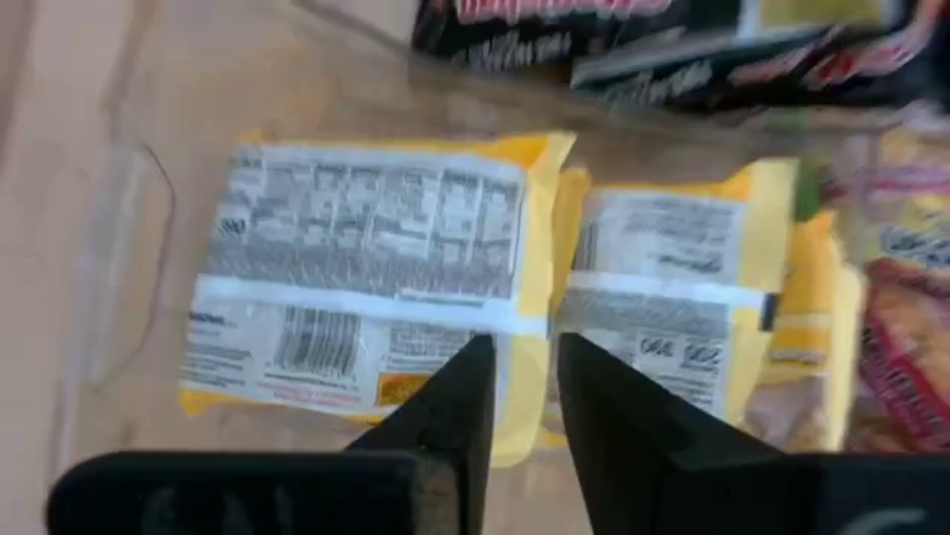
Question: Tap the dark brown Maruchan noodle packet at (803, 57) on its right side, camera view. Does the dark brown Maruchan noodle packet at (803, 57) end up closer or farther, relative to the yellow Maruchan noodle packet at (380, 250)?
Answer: closer

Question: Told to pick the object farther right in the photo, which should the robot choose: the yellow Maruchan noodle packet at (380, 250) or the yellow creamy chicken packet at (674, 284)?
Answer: the yellow creamy chicken packet

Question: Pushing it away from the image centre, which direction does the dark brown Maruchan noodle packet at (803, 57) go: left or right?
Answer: right

